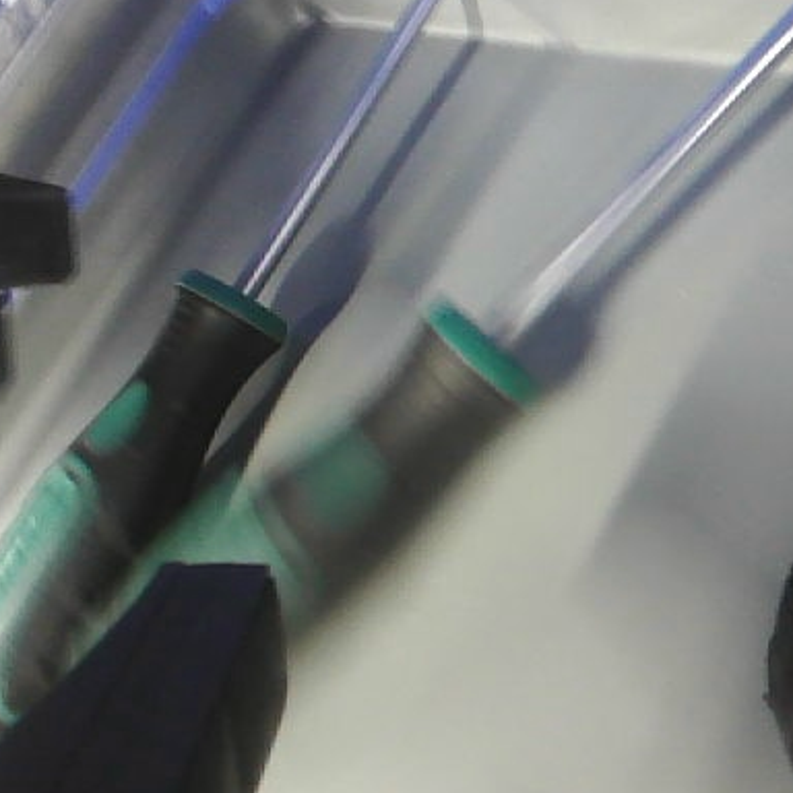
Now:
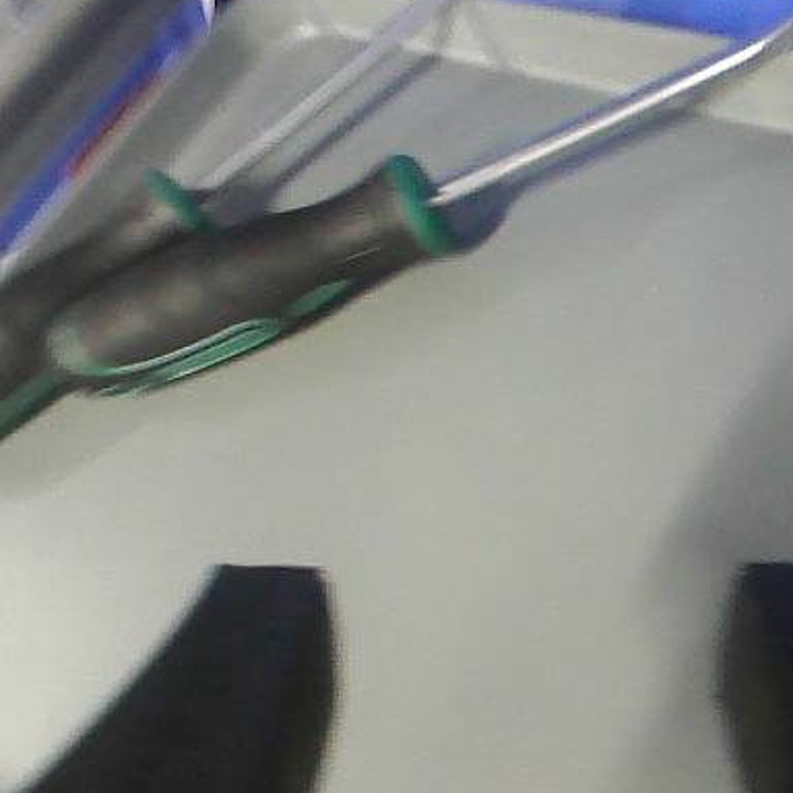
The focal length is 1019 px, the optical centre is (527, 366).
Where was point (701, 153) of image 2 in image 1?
[740, 121]
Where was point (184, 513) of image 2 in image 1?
hidden
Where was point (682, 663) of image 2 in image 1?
[734, 776]
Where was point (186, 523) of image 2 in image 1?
hidden
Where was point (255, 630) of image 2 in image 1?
on the gripper
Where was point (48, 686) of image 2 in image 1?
hidden
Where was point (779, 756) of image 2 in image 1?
on the gripper
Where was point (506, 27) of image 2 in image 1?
out of view
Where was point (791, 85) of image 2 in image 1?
out of view
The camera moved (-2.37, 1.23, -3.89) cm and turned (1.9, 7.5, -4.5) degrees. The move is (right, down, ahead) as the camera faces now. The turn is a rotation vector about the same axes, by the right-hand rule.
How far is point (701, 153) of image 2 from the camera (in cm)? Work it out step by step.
Same point in image 1: (740, 121)
Lens distortion: small
With the camera's turn undone = (740, 121) rotated by (-1.9, -7.5, 4.5) degrees = (619, 173)
Parallax in x = 619 − 701 = -82 px
Pixels from centre = 619 − 527 = 92 px
Depth = (focal length × move right − pixels from centre × move ahead) ÷ parallax = (1019 × (-2.37) − 92 × (-3.89)) ÷ (-82) = (-2415.03 − (-357.88)) ÷ (-82) = -2057.15 ÷ (-82) = 25.1 cm
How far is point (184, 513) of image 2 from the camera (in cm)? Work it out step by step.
Same point in image 1: hidden, so can't triangulate
Depth by eye ≈ 25.4 cm
